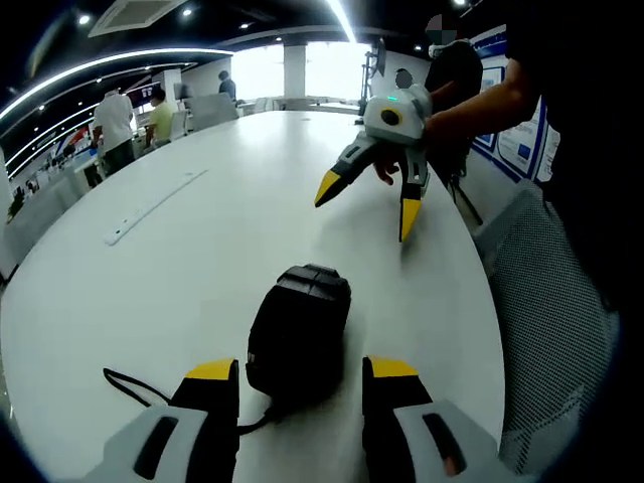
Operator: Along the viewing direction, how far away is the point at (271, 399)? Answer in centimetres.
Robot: 13.5cm
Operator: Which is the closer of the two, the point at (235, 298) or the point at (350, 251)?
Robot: the point at (235, 298)
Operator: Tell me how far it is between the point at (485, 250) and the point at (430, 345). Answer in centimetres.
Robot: 23.1cm
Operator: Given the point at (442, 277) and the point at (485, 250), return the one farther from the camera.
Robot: the point at (485, 250)
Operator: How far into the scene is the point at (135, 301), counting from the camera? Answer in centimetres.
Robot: 18.7cm
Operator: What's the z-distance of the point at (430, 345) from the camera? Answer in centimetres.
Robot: 16.4cm
